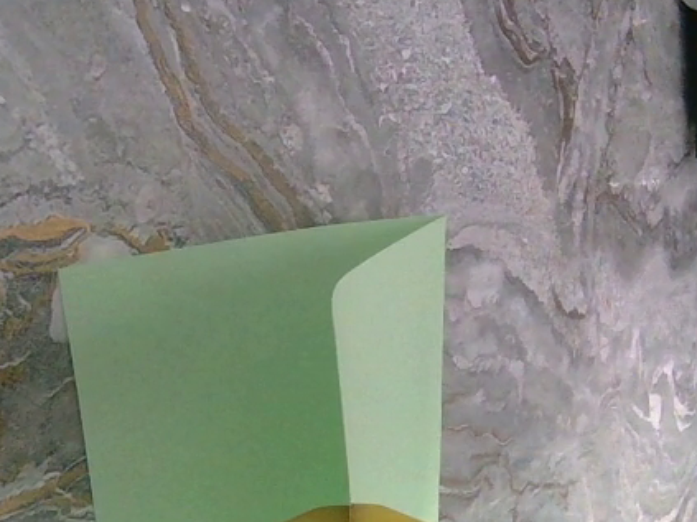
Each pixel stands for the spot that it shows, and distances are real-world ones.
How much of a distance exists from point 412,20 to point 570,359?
16.5cm

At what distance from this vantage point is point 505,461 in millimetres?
233

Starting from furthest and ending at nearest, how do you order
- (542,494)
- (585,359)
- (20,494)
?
(585,359) > (542,494) > (20,494)

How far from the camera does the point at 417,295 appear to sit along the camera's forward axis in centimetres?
14.7

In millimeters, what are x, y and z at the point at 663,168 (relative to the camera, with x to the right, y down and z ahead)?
(172, -50, 358)

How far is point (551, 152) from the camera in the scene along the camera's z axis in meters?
0.244

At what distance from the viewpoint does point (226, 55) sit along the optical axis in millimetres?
127

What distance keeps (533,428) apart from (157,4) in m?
0.204

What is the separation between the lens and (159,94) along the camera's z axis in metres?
0.116

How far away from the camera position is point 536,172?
23.6cm

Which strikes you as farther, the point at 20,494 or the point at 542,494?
the point at 542,494

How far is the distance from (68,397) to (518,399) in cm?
17.4

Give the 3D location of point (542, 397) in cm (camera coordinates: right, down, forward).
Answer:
(7.7, 5.5, 25.5)

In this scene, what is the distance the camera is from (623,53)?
0.298 meters

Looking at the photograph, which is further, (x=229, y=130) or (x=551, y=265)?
(x=551, y=265)

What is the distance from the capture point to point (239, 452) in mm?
103

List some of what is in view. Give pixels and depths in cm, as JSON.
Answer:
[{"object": "paper", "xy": [215, 397], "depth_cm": 10.1}]

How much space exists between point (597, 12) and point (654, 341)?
7.70 inches
